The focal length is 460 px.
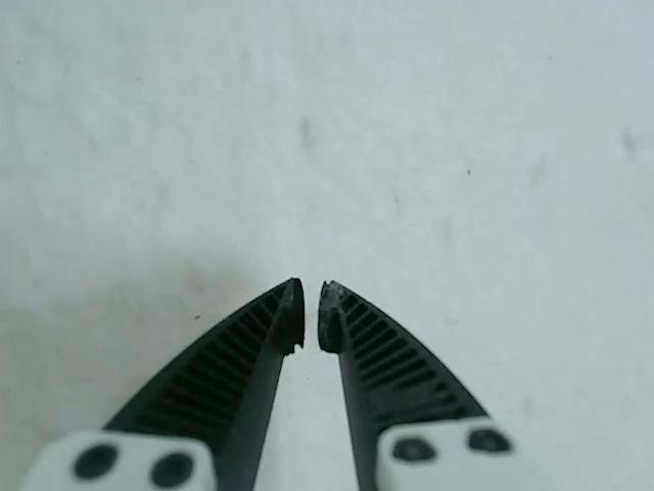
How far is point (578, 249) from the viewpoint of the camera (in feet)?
0.639

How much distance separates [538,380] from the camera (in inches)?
7.05

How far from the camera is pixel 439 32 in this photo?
0.187m

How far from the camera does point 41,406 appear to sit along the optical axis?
0.125m

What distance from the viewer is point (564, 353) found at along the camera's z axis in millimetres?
185

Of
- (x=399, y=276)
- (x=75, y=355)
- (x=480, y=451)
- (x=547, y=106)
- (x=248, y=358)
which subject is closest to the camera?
(x=480, y=451)

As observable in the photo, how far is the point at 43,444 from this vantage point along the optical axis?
0.124 m

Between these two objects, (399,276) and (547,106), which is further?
(547,106)

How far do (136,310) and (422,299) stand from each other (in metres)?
0.096

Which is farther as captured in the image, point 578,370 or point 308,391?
point 578,370

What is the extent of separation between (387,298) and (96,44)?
0.124 meters

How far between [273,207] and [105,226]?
5.1 centimetres

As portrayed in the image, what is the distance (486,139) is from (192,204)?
0.389ft

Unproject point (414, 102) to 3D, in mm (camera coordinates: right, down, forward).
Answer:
(36, -52, 178)

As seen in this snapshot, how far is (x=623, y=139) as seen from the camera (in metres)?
0.213

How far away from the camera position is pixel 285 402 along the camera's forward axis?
145mm

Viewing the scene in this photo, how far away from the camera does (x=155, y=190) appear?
143 mm

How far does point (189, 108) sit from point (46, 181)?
0.155 feet

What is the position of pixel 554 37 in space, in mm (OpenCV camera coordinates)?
(104, -90, 208)

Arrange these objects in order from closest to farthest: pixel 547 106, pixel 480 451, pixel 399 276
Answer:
pixel 480 451 → pixel 399 276 → pixel 547 106

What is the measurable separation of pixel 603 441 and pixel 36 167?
0.225 meters

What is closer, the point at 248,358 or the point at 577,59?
the point at 248,358

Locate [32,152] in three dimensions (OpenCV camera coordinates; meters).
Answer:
(-0.083, -0.024, 0.133)
